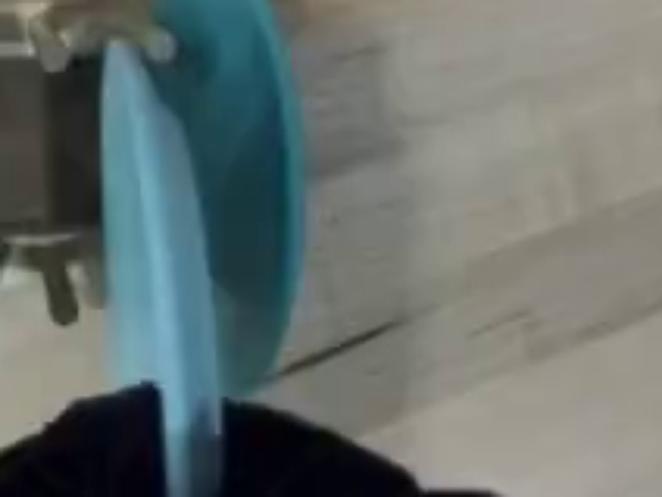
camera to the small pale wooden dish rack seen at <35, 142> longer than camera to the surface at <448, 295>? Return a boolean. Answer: False
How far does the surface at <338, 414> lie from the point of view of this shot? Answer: 39.2 centimetres
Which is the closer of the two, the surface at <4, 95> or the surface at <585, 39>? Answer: The surface at <4, 95>
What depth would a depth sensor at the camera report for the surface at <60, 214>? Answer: 34.4 centimetres
